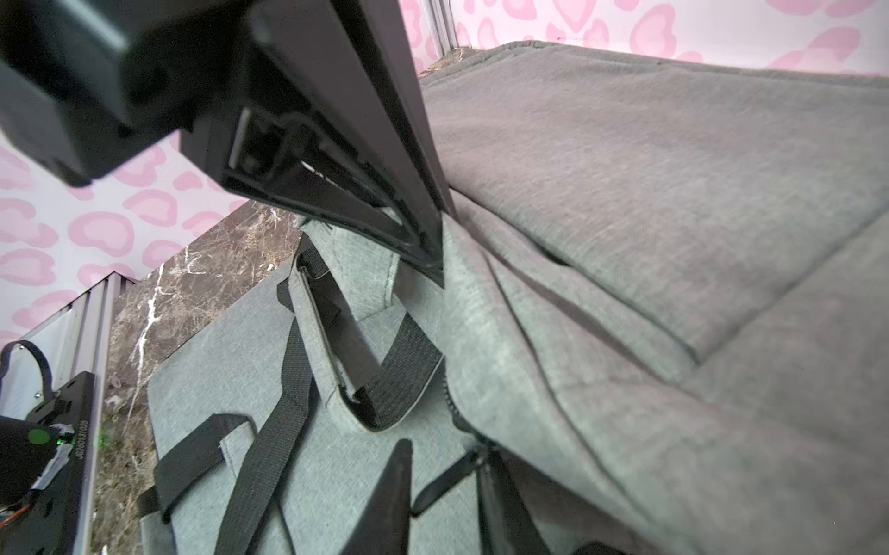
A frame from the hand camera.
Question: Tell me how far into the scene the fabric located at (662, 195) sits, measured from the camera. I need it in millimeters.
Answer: about 107 mm

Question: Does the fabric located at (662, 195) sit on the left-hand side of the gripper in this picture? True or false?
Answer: false

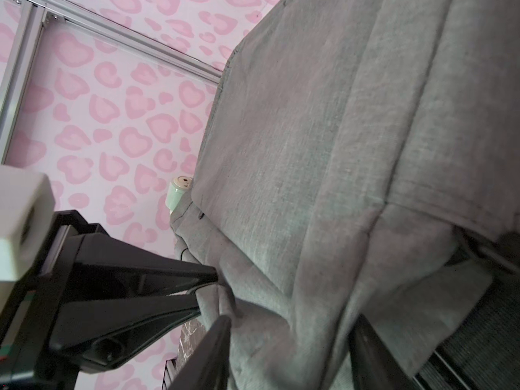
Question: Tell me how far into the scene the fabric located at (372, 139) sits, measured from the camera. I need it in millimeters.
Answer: about 95 mm

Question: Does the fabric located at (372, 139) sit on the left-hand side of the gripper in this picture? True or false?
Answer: false

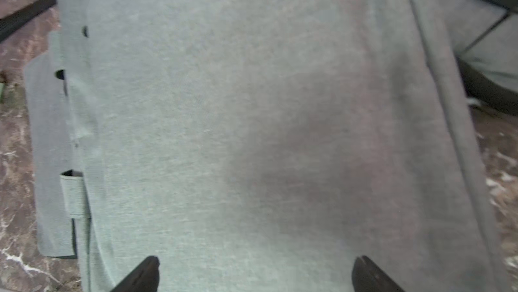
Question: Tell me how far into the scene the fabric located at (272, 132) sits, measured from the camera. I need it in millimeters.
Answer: about 138 mm

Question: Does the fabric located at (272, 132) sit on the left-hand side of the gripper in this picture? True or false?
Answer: false

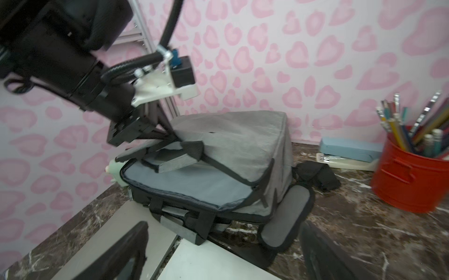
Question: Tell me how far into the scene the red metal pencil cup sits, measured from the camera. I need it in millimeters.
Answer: about 273 mm

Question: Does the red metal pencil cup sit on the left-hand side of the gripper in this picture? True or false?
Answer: false

